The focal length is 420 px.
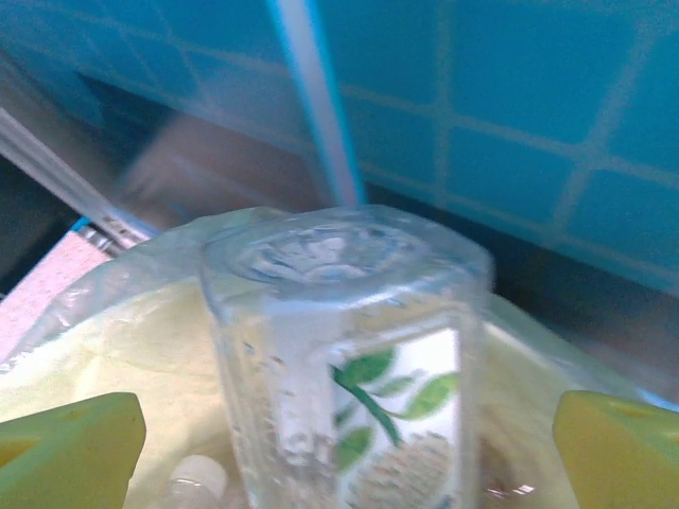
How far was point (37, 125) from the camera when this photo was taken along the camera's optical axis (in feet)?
1.465

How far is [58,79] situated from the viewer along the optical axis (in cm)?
26.9

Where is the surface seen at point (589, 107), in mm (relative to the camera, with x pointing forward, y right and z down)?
(86, 52, -32)

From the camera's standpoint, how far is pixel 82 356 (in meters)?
0.143

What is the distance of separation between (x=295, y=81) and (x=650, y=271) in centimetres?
12.1

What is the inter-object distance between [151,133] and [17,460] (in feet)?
0.766

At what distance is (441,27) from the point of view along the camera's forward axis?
90 millimetres

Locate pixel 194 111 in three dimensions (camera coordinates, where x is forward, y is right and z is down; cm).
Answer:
(19.5, -6.9, -6.9)

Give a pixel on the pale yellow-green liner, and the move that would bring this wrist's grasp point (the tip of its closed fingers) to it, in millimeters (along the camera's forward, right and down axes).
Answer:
(96,339), offset (49, -86, -7)

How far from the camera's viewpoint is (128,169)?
1.215 feet

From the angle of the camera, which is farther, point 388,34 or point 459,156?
point 459,156

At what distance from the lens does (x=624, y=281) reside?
0.127m

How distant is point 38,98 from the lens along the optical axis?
337mm

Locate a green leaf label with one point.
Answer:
[397, 401]

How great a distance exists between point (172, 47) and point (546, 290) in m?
0.170

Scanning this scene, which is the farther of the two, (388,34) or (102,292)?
(102,292)

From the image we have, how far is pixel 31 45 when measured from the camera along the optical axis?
24.2cm

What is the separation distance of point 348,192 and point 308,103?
46mm

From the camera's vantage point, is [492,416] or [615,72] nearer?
[615,72]
